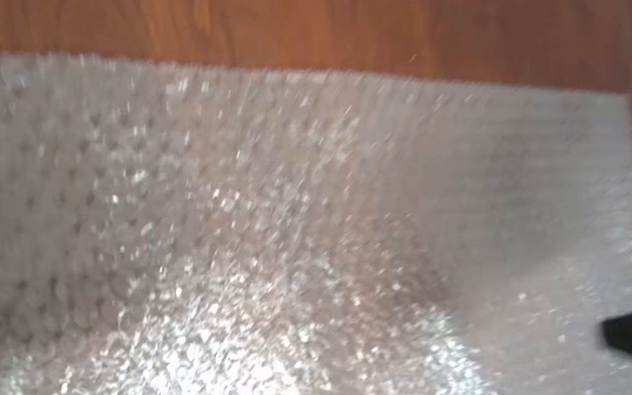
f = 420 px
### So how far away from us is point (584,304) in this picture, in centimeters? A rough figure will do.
30 cm

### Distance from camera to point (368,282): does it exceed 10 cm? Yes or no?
yes

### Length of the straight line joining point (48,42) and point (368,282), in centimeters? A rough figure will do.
17 cm

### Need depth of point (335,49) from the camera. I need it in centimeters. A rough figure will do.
22 cm

